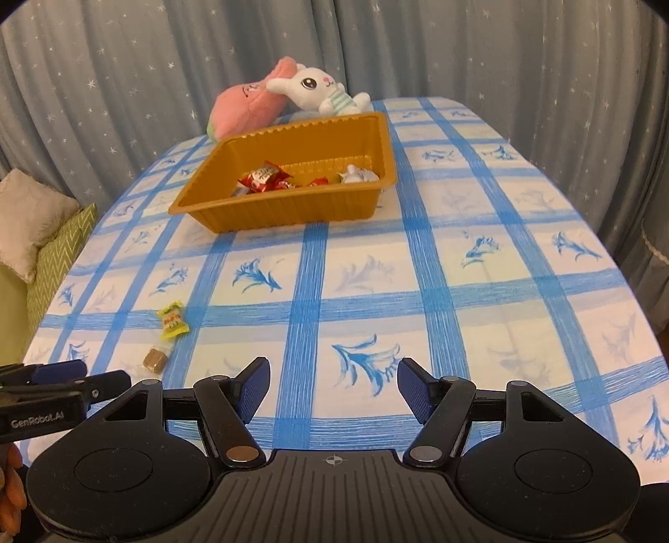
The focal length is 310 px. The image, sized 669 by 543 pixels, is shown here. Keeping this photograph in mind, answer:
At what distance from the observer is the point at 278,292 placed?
0.983 feet

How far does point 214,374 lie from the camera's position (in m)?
0.247

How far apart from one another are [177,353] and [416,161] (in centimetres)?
40.6

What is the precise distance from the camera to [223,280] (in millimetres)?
325

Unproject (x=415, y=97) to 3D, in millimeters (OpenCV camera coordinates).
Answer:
(223, -529, 724)

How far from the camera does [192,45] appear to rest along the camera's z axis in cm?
58.9

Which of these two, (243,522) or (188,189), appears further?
(188,189)

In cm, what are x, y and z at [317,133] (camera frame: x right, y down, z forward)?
(-2.7, -23.7, 43.7)

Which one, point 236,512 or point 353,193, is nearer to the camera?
point 236,512

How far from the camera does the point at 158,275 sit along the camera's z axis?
13.91 inches

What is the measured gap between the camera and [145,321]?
0.302 m

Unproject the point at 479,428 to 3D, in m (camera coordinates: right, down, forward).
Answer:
(0.089, 0.087, 0.165)

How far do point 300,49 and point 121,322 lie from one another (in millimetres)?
704

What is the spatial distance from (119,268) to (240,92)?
0.424 meters

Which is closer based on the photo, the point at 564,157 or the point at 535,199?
the point at 535,199

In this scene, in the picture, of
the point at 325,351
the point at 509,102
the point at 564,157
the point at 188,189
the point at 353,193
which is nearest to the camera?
the point at 325,351

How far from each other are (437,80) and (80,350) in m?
0.971

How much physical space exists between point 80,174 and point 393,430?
4.329 ft

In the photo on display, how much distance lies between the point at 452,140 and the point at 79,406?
585 mm

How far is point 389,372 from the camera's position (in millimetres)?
224

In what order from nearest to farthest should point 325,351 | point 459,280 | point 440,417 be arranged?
point 440,417
point 325,351
point 459,280

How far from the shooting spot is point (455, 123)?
0.525 metres

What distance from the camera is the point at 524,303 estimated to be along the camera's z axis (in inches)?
9.45
